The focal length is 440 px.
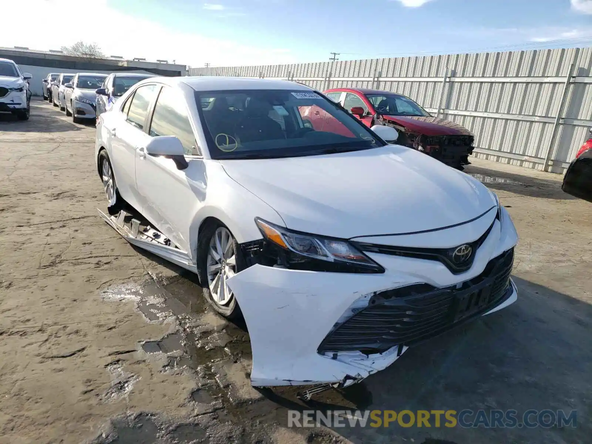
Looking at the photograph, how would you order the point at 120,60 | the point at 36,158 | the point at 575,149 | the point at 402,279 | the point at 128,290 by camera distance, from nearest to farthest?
the point at 402,279
the point at 128,290
the point at 36,158
the point at 575,149
the point at 120,60

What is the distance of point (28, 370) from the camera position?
2488 mm

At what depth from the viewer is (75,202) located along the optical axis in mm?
5652

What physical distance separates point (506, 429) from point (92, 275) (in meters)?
3.17

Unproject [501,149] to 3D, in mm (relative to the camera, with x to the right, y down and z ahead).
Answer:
(5494, -1934, 11859)

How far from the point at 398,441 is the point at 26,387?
194 centimetres

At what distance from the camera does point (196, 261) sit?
10.2 ft

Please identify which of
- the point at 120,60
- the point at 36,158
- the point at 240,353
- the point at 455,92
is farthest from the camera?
the point at 120,60

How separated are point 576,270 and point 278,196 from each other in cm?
346

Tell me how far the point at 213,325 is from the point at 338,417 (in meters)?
1.14

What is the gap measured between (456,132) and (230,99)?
19.6 feet

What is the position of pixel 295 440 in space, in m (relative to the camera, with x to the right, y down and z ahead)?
(0.00, 1.03, 2.09)

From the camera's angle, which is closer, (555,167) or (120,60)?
(555,167)

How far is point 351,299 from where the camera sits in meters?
2.09

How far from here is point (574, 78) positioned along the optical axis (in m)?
10.0

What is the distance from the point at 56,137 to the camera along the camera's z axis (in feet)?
37.1

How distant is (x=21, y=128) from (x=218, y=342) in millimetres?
12668

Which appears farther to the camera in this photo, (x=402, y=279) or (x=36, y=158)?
(x=36, y=158)

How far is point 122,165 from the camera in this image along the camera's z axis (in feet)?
14.4

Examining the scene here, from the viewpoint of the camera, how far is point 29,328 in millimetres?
2877

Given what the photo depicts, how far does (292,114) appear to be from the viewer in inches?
142

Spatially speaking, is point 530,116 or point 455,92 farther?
point 455,92

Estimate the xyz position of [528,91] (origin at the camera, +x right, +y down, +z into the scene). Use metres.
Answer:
(5.83, -3.26, 11.12)
